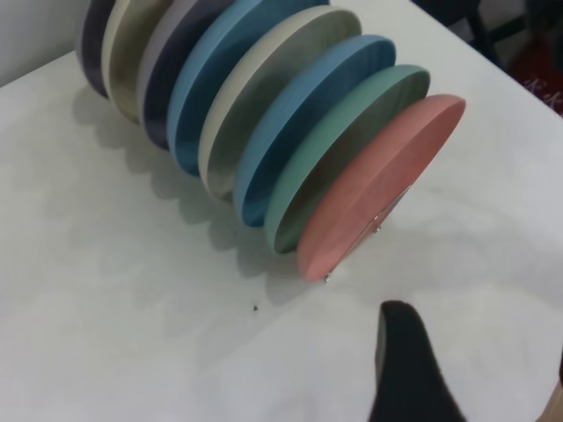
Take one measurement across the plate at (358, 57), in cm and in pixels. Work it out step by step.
Physical size: about 16.5 cm
Edge pixels: (235, 204), (372, 35)
Size in pixels = sqrt((372 - 235)^2 + (204 - 35)^2) = 218 px
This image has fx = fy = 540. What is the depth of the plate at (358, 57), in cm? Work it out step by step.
Depth = focal length * physical size / size in pixels = 540 * 16.5 / 218 = 40.9 cm
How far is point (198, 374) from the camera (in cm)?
44.7
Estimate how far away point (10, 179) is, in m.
0.483
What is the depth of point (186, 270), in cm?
48.8
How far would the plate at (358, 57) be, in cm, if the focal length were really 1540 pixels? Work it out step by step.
Depth = focal length * physical size / size in pixels = 1540 * 16.5 / 218 = 116.6 cm
